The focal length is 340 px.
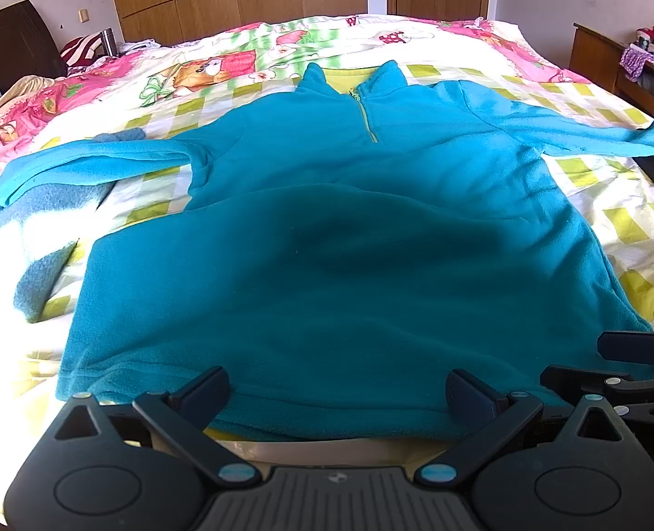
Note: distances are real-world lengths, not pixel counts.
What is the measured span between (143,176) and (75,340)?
0.272 meters

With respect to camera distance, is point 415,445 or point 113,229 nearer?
point 415,445

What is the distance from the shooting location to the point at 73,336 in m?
0.200

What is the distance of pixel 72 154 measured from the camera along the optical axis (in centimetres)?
29.4

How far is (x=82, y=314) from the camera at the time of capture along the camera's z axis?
20.7cm

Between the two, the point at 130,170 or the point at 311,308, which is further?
the point at 130,170

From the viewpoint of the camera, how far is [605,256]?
0.239 meters

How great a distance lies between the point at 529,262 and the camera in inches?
9.98

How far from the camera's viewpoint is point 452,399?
5.00 inches

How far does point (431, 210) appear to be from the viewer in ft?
0.914

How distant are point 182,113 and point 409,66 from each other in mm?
435

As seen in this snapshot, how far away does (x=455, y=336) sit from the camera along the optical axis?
0.210 metres

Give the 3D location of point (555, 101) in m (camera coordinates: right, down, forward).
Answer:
(0.466, -0.354, 0.536)

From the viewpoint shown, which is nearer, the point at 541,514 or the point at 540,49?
the point at 541,514

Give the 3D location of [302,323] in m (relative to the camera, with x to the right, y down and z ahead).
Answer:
(-0.015, 0.035, 0.205)

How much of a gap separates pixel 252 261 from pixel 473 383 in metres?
0.178

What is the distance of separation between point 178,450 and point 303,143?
15.04 inches
